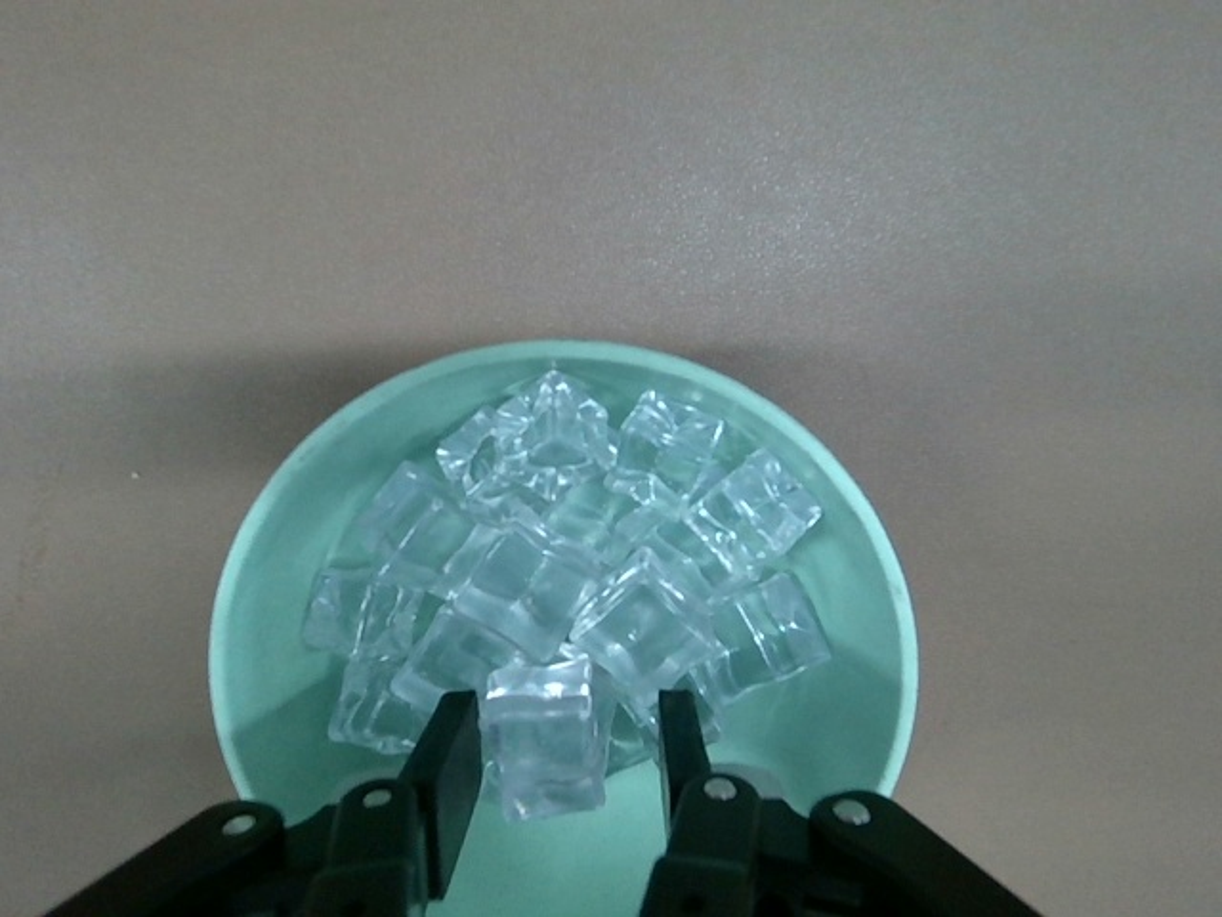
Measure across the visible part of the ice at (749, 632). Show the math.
Physical span ≈ 2.0 cm
Endpoints: (733, 595), (770, 681)
Apparent span = √((770 − 733)² + (681 − 595)²) = 94 px
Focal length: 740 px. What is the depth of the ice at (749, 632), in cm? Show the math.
Depth = focal length × physical span / apparent span = 740 × 2.0 / 94 = 15.7 cm
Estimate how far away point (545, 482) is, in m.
0.157
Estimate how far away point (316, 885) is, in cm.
8.9
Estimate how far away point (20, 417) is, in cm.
18.5
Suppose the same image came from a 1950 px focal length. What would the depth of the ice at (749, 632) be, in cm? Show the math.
Depth = focal length × physical span / apparent span = 1950 × 2.0 / 94 = 41.5 cm
